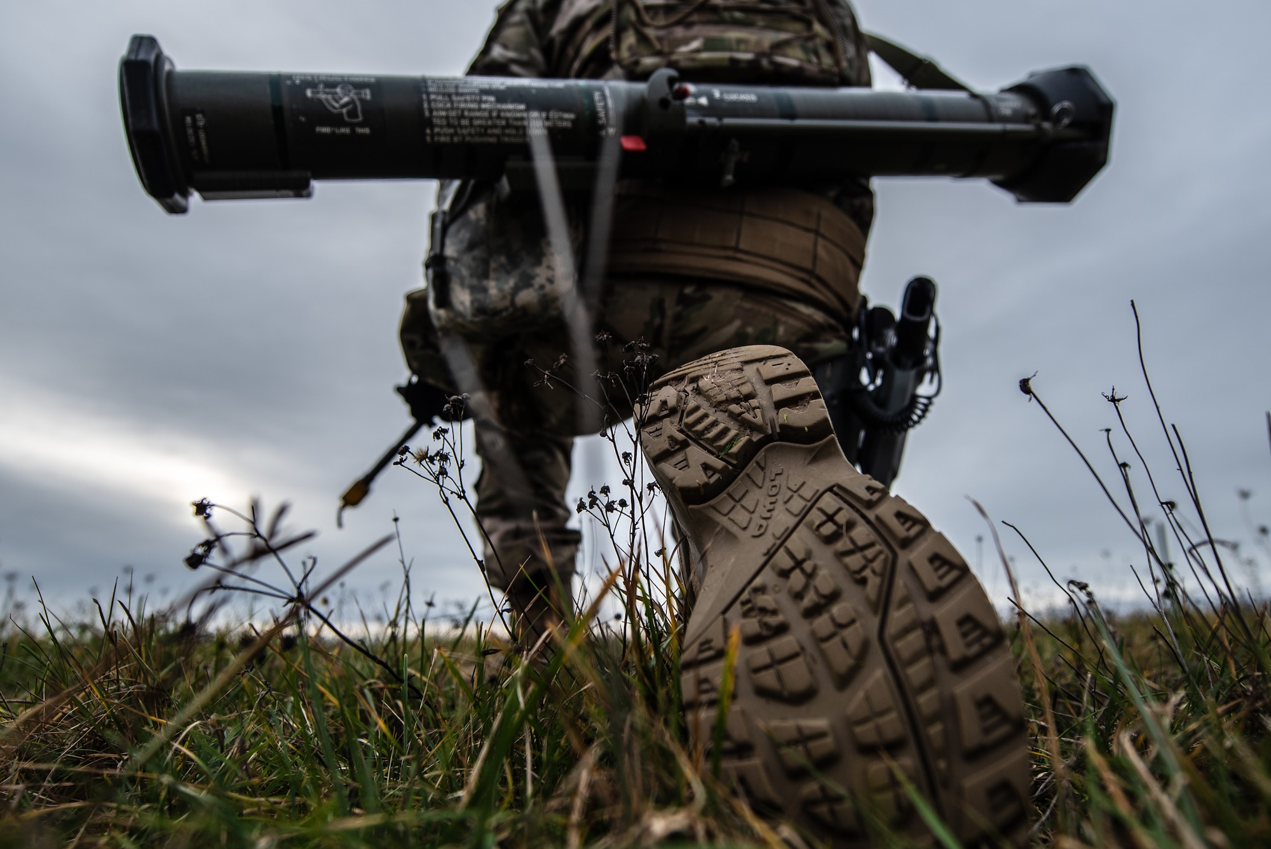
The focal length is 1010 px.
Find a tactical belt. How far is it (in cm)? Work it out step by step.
Pixel: (741, 241)
Endpoints: (614, 219), (863, 259)
Apparent size = sqrt((863 - 614)^2 + (259 - 219)^2) = 252 px
Actual size ≈ 26.8 cm
Distance = focal length * actual size / apparent size = 1010 * 26.8 / 252 = 107.4 cm
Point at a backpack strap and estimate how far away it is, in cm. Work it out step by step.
Pixel: (912, 65)
Endpoints: (862, 33), (968, 90)
Apparent size = sqrt((968 - 862)^2 + (90 - 33)^2) = 120 px
Actual size ≈ 14.9 cm
Distance = focal length * actual size / apparent size = 1010 * 14.9 / 120 = 125.4 cm
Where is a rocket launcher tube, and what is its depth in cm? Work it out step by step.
Pixel: (577, 119)
Endpoints: (127, 127), (1103, 135)
Apparent size = sqrt((1103 - 127)^2 + (135 - 127)^2) = 976 px
Actual size ≈ 96.8 cm
Distance = focal length * actual size / apparent size = 1010 * 96.8 / 976 = 100.2 cm
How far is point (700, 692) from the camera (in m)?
0.563
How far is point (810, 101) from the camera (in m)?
1.033
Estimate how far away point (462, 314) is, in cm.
107.2
